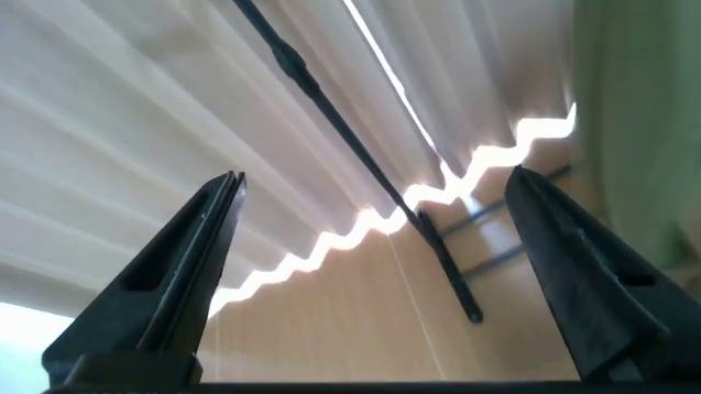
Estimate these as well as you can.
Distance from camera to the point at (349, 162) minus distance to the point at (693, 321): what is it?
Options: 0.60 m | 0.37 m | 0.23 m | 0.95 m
0.95 m
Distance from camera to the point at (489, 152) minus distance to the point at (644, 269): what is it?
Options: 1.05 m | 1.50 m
1.05 m
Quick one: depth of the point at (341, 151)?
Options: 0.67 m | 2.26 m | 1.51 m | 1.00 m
1.00 m
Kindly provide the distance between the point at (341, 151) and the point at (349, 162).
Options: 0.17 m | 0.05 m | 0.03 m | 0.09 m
0.05 m
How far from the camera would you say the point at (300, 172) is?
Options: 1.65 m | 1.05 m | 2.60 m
1.05 m
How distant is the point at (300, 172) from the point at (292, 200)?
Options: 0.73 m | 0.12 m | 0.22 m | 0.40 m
0.12 m
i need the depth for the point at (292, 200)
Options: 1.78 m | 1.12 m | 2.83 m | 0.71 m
1.12 m
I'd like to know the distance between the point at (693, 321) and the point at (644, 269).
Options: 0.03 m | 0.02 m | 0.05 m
0.02 m
